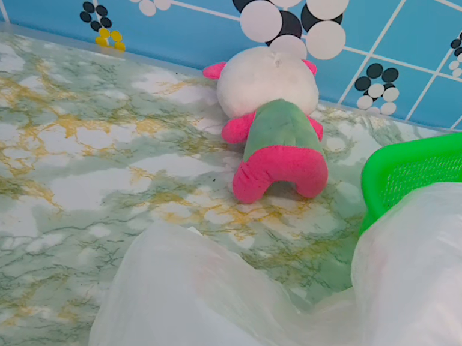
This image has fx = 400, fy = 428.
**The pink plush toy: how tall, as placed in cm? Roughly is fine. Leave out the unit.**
8

